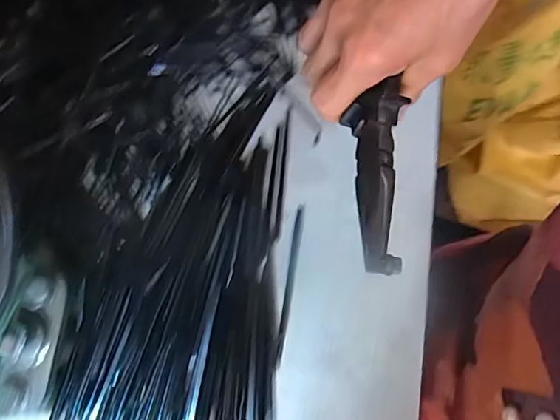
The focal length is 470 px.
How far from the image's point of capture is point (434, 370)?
0.380 metres

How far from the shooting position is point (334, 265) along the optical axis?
0.310m

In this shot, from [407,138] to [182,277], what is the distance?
18.3 centimetres

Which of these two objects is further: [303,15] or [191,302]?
[303,15]

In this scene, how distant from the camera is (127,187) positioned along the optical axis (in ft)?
1.117

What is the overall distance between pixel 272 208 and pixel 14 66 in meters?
0.228

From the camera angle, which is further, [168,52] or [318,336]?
[168,52]

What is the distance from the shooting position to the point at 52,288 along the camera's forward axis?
28.5 centimetres

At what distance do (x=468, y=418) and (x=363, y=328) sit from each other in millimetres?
105

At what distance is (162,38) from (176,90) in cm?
4.3

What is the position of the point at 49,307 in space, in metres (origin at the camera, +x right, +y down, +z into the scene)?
(-0.137, 0.058, 0.282)

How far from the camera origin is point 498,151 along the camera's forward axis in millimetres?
919

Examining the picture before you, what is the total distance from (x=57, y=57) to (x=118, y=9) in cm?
5.9

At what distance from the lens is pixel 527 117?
0.845m

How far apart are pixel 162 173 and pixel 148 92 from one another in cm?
6.4

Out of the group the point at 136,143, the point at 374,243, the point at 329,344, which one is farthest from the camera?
the point at 136,143

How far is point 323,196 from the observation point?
0.321 meters

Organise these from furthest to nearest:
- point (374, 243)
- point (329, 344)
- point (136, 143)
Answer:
point (136, 143)
point (329, 344)
point (374, 243)

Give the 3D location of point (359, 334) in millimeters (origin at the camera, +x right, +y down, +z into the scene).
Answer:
(50, 78, 297)

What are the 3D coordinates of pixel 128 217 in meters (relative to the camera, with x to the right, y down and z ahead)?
(-0.107, 0.005, 0.334)

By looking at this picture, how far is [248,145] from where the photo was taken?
1.114 ft

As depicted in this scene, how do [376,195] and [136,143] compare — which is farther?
[136,143]

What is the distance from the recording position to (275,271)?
0.312 metres
